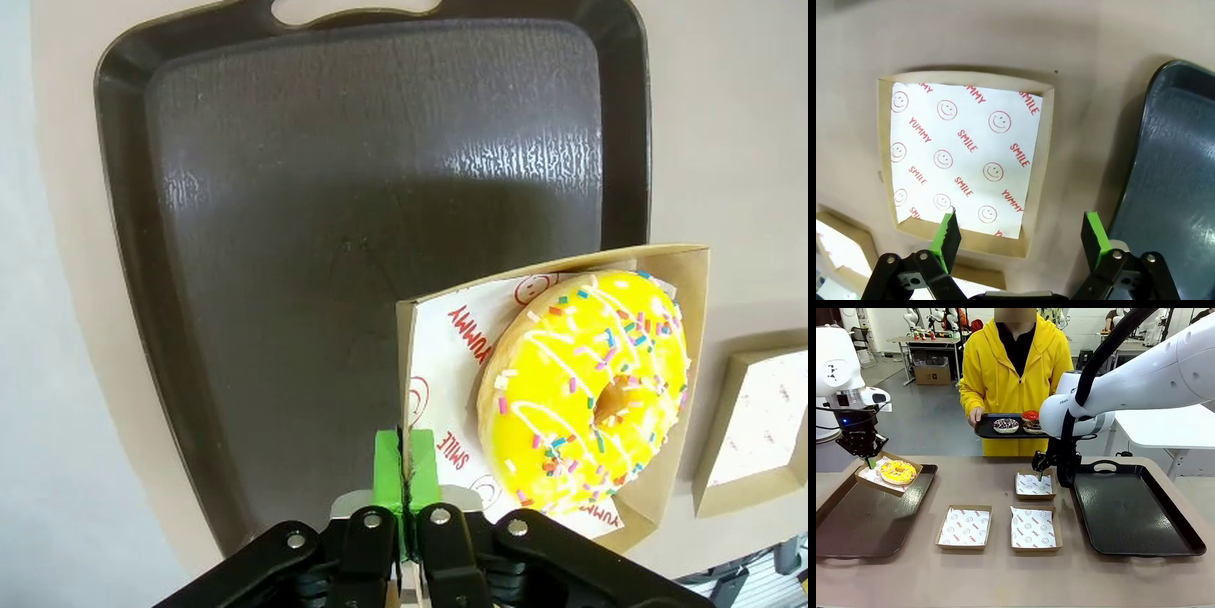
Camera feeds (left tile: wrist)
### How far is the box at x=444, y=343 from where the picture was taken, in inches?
about 5.7 in

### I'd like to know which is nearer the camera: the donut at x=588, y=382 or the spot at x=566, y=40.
the donut at x=588, y=382

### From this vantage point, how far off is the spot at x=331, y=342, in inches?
about 11.4 in

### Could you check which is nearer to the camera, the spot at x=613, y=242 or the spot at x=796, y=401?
the spot at x=613, y=242

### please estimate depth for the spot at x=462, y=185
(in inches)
about 10.1 in

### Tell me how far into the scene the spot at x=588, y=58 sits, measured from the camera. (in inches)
about 9.1 in

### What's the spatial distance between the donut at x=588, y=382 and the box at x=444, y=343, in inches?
about 1.9 in

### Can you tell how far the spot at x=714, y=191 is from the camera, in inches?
about 10.1 in

